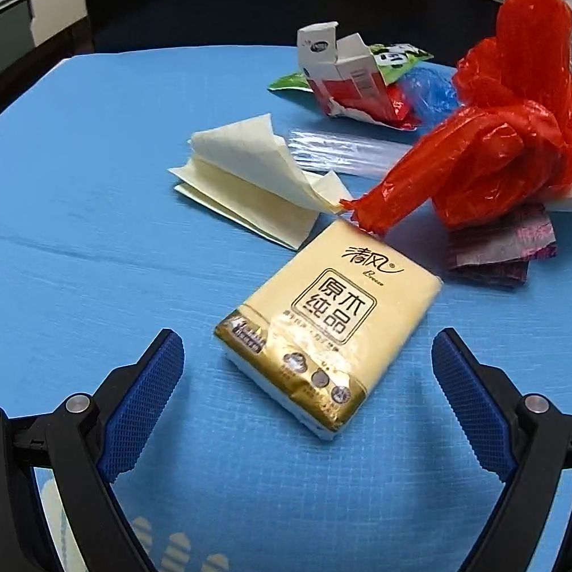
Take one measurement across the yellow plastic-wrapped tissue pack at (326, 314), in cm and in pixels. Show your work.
Actual size: about 5.2 cm
Opposite edges: (276, 272), (388, 367)
Size in the image = sqrt((388 - 276)^2 + (367 - 272)^2) = 147 px
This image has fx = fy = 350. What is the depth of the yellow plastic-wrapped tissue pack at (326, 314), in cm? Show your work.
Distance from the camera = focal length * actual size / size in the image = 350 * 5.2 / 147 = 12.4 cm
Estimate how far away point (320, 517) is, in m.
0.09
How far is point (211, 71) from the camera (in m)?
0.29
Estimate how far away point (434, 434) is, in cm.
11.3
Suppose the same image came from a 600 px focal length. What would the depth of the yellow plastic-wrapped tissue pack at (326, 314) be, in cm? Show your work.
Distance from the camera = focal length * actual size / size in the image = 600 * 5.2 / 147 = 21.2 cm
